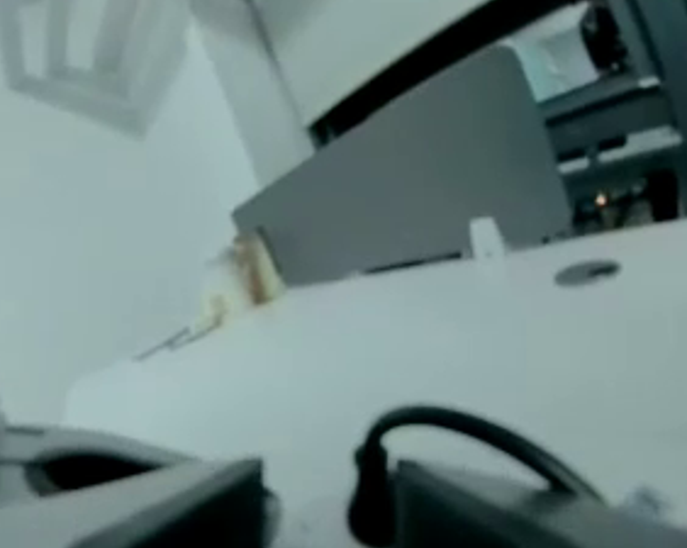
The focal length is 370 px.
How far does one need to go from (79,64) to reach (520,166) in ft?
6.206

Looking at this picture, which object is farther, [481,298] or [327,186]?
[327,186]

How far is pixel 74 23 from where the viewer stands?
50.82 inches

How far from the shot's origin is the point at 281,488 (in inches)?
8.28

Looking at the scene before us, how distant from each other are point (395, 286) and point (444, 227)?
0.377 ft

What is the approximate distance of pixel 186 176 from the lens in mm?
1301

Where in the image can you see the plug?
(371, 519)

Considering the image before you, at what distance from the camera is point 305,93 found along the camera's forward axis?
1.007 m

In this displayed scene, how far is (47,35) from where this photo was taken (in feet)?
3.401

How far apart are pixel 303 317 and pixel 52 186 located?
1.346m

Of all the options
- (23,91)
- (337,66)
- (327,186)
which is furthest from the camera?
(23,91)

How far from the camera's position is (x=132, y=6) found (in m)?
1.114

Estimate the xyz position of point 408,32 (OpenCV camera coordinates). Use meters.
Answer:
(0.146, -0.530, 0.725)

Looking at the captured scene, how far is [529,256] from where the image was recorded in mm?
444

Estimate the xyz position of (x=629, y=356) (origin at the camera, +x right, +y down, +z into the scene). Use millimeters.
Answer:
(178, 50, 194)

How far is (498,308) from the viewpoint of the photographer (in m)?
0.347

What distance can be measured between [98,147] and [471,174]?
1.580 m

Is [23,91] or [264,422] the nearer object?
[264,422]
